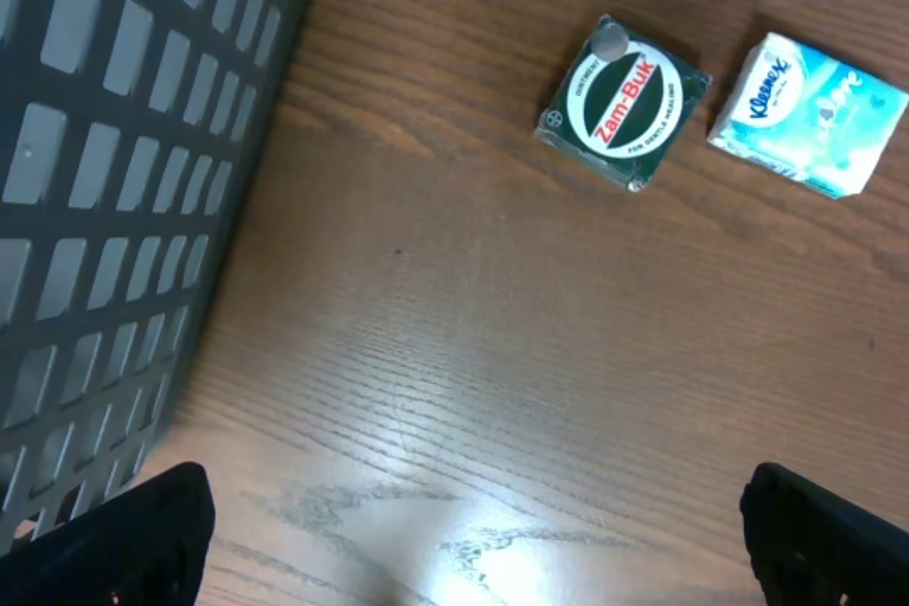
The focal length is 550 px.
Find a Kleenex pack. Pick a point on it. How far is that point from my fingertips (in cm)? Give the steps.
Where the fingertips would meet: at (466, 497), depth ≈ 9.5 cm
Kleenex pack: at (810, 116), depth ≈ 25.7 cm
Forward = object depth − fingertip depth = 25.7 − 9.5 = 16.2 cm
Right of the fingertips ≈ 16.2 cm
Down from the fingertips ≈ -12.3 cm
Total distance = √(forward² + right² + down²) = √(16.2² + 16.2² + (-12.3)²) = 26.0 cm
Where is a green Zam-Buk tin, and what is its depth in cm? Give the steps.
Pixel: (620, 111)
Opposite edges: (588, 161), (658, 47)
Apparent span = √((658 − 588)² + (161 − 47)²) = 134 px
Real span ≈ 6.3 cm
Depth = focal length × real span / apparent span = 550 × 6.3 / 134 = 25.9 cm
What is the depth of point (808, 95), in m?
0.26
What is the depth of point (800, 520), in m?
0.08
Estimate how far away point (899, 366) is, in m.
0.29
